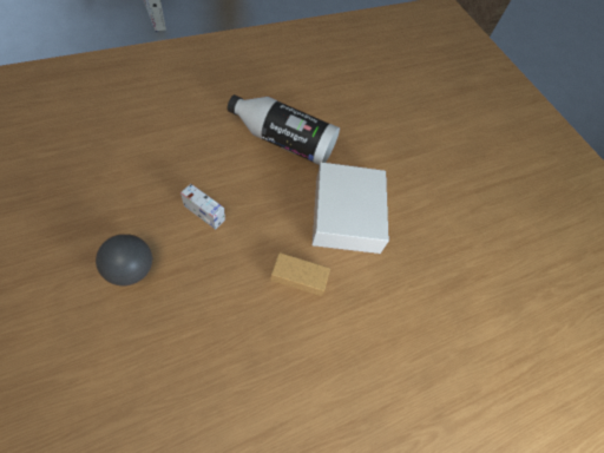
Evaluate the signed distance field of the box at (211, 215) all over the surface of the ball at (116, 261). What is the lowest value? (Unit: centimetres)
8.5
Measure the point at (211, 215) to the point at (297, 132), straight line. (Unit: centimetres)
18.7
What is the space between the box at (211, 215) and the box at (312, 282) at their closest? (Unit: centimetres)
10.0
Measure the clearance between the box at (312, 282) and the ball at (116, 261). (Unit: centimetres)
15.6
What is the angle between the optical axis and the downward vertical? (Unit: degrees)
30
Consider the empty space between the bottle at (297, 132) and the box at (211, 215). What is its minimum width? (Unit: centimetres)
14.0
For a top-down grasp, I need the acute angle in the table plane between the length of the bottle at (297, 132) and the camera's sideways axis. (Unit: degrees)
25
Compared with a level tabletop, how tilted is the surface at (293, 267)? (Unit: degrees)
0
